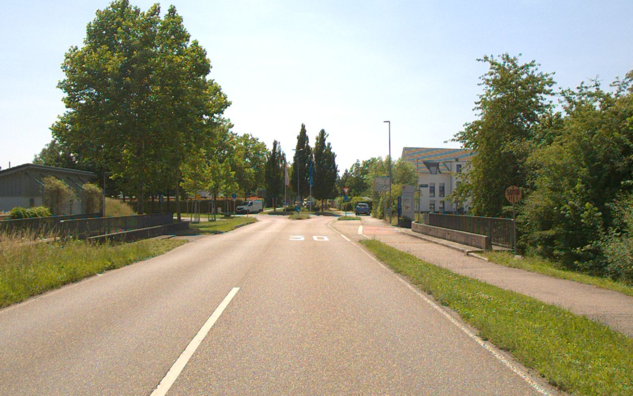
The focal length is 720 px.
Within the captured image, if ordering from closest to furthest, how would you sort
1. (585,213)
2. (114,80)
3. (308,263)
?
(308,263) → (585,213) → (114,80)

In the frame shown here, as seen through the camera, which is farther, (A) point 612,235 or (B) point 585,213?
(B) point 585,213

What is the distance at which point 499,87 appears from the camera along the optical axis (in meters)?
34.8

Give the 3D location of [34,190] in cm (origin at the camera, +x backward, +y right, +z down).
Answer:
(-4740, -1863, -50)

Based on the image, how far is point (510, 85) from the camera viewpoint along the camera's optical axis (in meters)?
34.8

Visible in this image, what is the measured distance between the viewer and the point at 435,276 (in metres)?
14.0

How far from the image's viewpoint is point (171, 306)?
33.4 feet

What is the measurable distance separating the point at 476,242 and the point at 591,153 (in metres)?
4.93

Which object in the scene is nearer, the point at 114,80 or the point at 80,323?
the point at 80,323

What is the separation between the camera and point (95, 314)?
31.6 feet

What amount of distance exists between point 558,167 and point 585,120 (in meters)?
1.46

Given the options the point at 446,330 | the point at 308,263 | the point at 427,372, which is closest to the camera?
the point at 427,372

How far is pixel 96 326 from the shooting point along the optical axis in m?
8.52

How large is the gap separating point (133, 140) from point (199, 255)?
2035 cm

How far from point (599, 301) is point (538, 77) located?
2568 centimetres

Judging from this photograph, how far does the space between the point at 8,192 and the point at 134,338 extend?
1641 inches

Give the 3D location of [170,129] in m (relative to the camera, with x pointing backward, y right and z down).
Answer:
(-38.68, -7.87, -3.53)

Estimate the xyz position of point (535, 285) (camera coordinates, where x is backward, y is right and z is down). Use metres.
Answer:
(-14.62, 4.47, 1.70)

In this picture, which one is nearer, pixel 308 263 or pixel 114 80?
pixel 308 263

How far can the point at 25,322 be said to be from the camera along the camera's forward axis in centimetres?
916

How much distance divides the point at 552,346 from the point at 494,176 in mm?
28675

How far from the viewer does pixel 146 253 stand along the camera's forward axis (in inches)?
788

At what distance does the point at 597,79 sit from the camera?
25059 mm
